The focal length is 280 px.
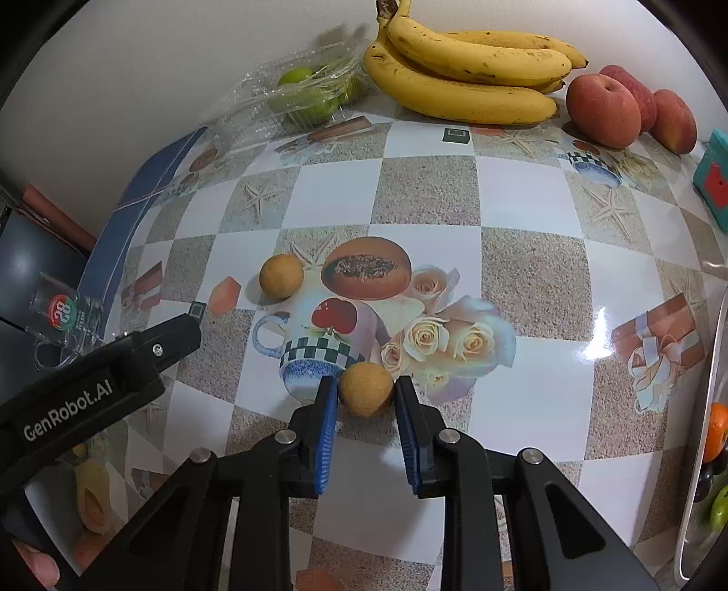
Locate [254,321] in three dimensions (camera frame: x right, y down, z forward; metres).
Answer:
(-0.068, 0.005, 0.167)

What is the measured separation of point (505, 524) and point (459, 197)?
18.4cm

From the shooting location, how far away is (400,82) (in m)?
0.169

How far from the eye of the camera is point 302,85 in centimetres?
18.2

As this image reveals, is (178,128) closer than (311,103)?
No

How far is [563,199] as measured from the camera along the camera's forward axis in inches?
5.27

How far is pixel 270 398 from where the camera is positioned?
0.484 feet

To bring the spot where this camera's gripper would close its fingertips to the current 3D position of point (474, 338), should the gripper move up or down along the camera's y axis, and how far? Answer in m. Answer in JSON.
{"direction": "up", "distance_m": 0.024}

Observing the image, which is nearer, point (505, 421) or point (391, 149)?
point (505, 421)

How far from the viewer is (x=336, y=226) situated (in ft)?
0.564

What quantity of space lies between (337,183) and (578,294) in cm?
17.1

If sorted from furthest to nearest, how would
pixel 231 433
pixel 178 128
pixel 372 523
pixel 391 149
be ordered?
pixel 178 128 > pixel 391 149 > pixel 231 433 > pixel 372 523

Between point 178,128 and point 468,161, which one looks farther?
point 178,128

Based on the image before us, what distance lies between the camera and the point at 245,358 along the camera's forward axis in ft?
0.528

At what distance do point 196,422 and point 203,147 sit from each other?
36.1 centimetres

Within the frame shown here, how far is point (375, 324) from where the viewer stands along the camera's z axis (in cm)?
14.5

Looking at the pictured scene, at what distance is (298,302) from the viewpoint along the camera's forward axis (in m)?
0.163

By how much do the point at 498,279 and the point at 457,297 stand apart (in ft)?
0.081

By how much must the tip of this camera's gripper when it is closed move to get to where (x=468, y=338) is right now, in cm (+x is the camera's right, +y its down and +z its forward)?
(5.1, -2.4, 0.0)

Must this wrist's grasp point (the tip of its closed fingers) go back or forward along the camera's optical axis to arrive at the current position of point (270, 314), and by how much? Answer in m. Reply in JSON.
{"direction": "forward", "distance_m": 0.036}

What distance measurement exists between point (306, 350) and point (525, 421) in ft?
0.394

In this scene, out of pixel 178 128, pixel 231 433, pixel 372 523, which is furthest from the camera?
pixel 178 128

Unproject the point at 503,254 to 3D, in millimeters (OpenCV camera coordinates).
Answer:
(76, -32, 136)

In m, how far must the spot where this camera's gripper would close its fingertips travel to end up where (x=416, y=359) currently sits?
0.029

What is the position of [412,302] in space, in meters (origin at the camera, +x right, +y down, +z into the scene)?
(0.026, -0.006, 0.143)

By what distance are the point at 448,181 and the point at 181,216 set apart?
0.253 m

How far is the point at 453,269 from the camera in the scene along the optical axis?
14.2cm
